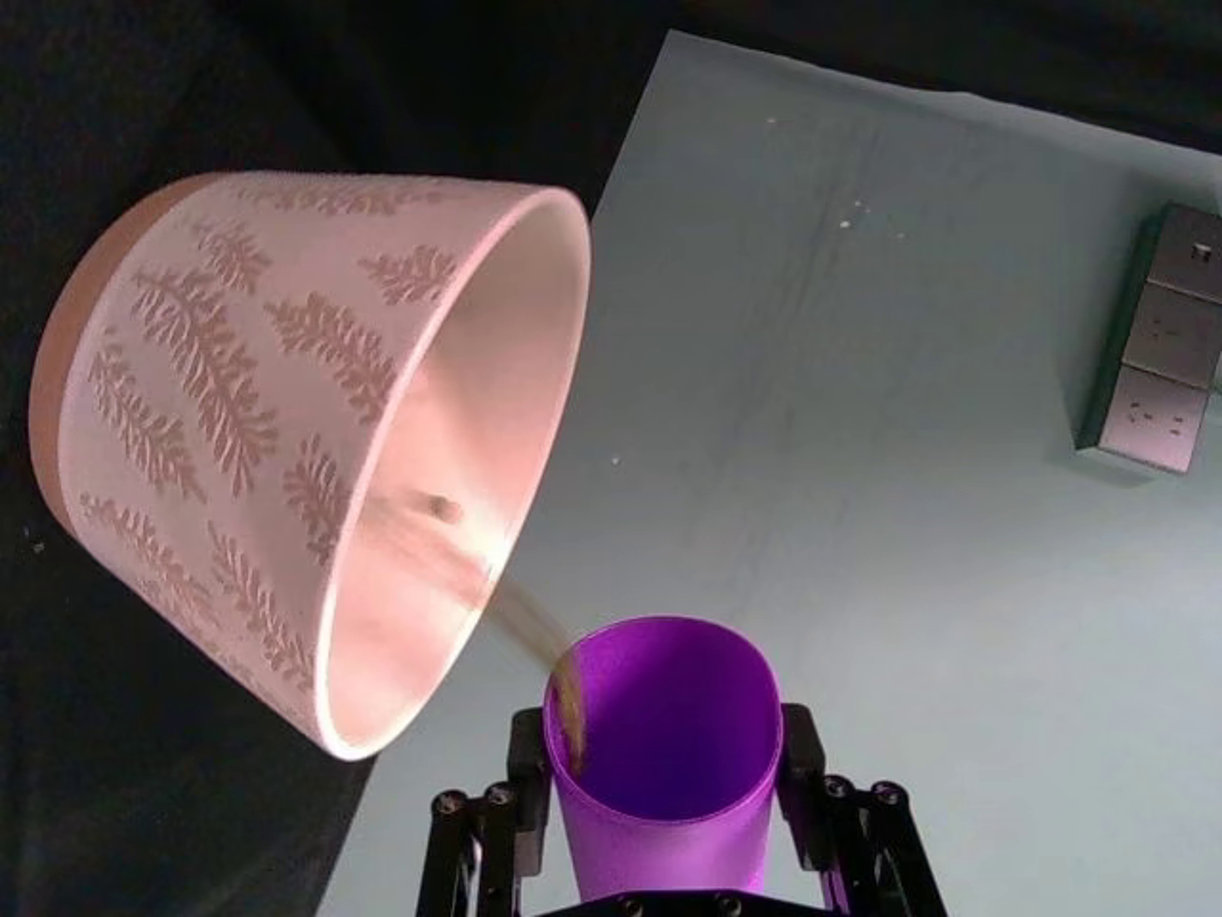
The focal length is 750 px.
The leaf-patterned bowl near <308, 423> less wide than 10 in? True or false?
True
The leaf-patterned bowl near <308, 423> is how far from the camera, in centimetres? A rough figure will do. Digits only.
12
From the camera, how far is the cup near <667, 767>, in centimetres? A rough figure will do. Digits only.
17
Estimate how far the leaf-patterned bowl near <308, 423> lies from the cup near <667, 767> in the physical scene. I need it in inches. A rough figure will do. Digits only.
5
